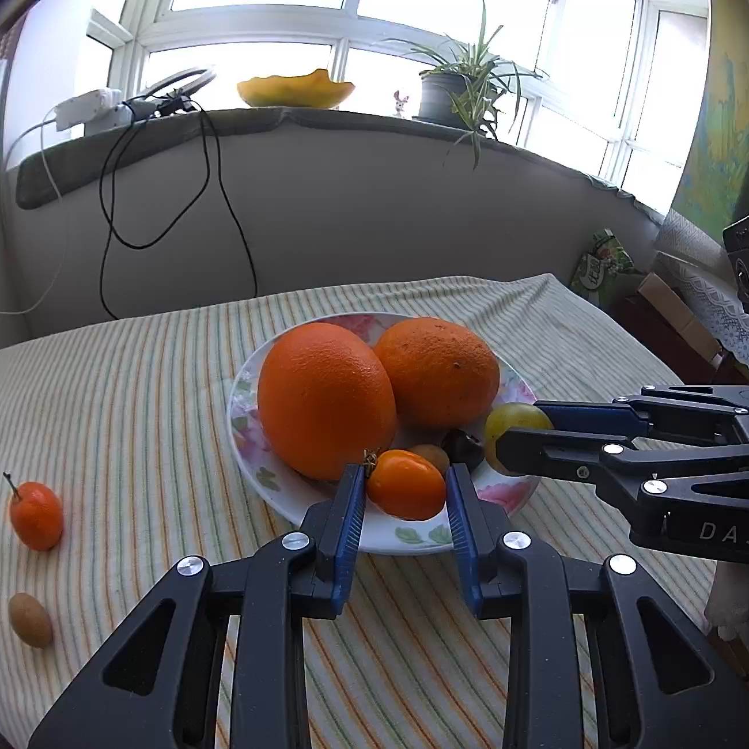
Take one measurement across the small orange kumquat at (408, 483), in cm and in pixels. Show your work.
Physical size: about 2.2 cm
Endpoints: (396, 517), (420, 455)
Size in the image = sqrt((420 - 396)^2 + (517 - 455)^2) = 66 px
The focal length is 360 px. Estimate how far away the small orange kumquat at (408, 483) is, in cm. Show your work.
Depth = focal length * physical size / size in the image = 360 * 2.2 / 66 = 12.0 cm
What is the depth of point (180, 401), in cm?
20.0
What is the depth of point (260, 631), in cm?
4.9
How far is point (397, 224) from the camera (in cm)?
53.9
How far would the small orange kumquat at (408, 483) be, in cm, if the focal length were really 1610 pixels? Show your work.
Depth = focal length * physical size / size in the image = 1610 * 2.2 / 66 = 53.7 cm
